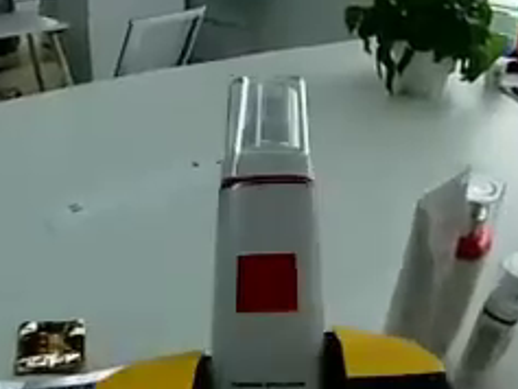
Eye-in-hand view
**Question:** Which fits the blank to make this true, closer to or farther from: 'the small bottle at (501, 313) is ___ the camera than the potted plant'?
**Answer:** closer to

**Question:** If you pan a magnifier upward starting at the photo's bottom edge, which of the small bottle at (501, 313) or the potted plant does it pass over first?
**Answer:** the small bottle

